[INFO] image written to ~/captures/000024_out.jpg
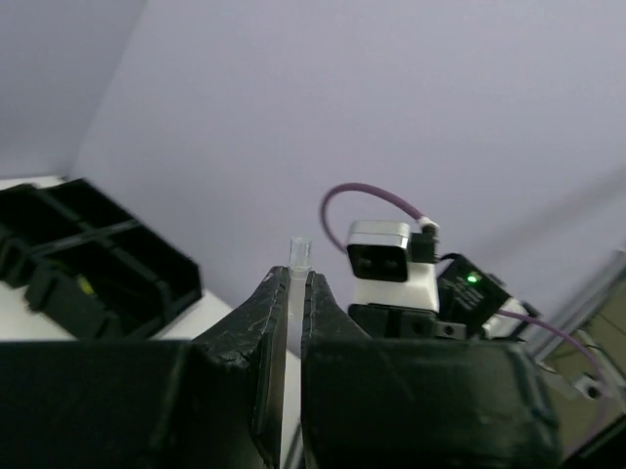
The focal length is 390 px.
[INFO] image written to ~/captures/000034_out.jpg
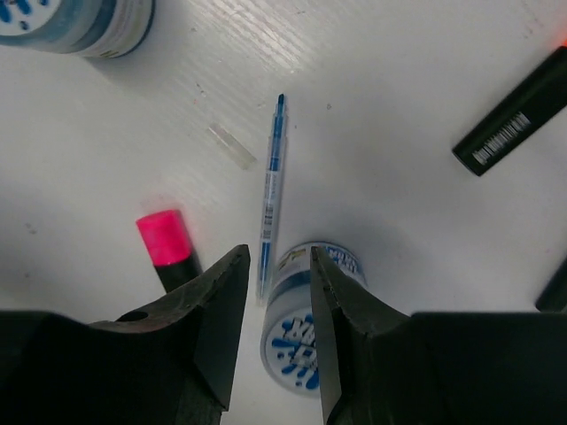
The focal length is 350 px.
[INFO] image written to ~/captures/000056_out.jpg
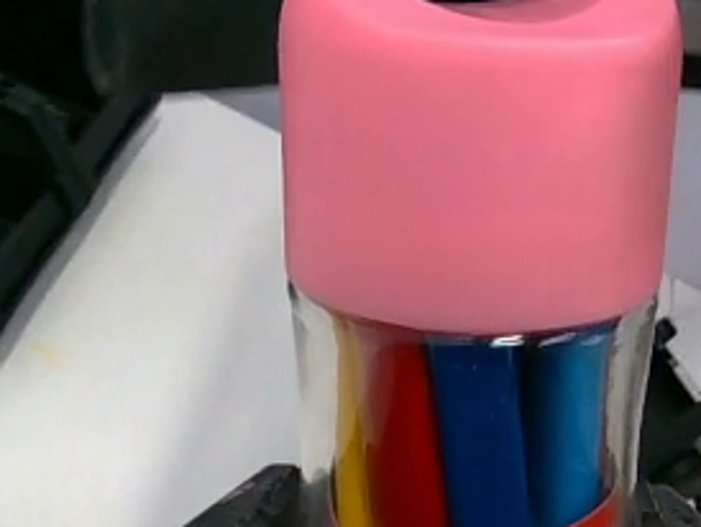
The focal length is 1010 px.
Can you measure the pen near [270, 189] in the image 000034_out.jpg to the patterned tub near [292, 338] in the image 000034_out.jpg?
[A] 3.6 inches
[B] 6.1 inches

A

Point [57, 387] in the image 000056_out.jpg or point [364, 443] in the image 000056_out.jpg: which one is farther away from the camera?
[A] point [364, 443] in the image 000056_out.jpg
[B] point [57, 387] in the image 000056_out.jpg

B

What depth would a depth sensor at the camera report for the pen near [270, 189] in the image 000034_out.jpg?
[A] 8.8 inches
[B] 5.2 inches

A

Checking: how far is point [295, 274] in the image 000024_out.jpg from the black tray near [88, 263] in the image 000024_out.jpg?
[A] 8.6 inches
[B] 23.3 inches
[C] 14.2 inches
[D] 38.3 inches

B

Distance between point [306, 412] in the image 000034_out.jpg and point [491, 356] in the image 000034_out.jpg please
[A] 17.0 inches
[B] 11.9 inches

B

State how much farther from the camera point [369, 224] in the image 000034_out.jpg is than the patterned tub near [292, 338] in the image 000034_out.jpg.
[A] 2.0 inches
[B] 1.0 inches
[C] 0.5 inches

A

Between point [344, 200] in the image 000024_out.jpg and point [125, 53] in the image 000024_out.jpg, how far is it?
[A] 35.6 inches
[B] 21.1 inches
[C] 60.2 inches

B

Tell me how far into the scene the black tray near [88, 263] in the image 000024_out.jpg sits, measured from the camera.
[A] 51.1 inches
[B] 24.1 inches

B

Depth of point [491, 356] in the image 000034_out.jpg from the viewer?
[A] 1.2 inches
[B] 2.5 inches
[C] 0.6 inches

A

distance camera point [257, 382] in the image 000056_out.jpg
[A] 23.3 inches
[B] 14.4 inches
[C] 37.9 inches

A

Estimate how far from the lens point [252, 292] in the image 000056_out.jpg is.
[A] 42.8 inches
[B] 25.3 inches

B

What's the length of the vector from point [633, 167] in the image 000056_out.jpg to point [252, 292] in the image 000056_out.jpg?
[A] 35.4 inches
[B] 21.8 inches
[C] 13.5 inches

B

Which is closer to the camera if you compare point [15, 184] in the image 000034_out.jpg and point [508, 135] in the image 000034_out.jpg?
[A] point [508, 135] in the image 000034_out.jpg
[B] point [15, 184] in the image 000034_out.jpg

A

